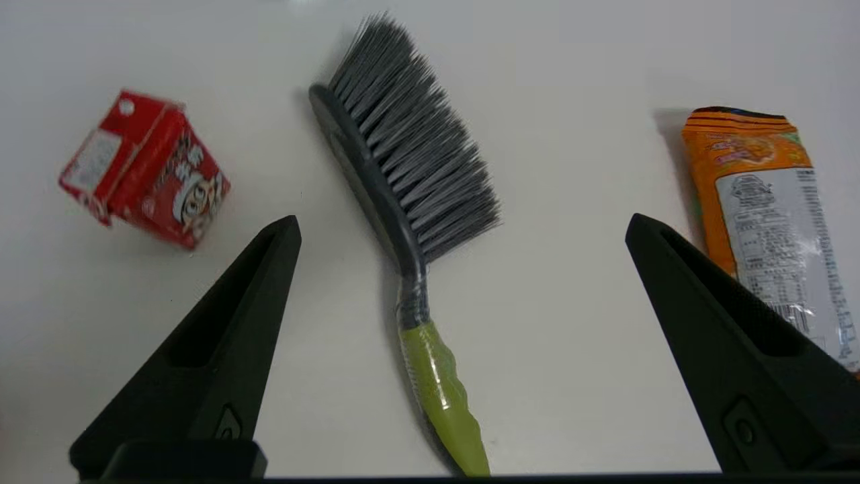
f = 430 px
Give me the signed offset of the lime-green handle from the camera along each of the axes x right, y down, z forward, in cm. (0.3, 8.0, 24.8)
